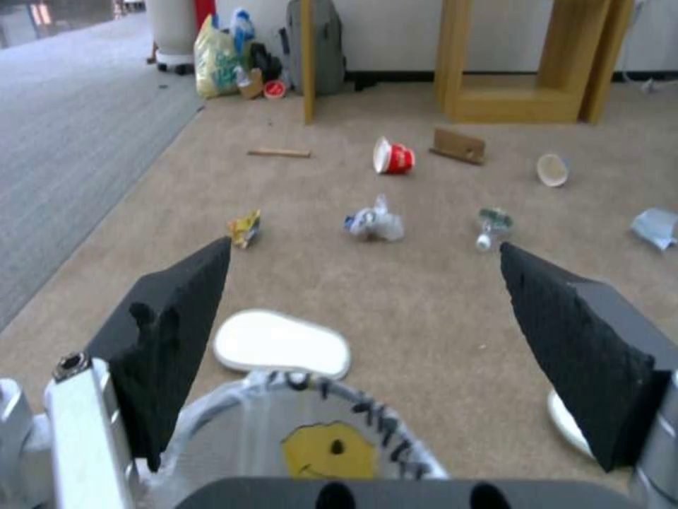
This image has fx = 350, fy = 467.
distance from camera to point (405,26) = 1.9m.
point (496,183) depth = 1.2m.
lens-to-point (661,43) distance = 2.0m.
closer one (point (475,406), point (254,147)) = Point (475,406).
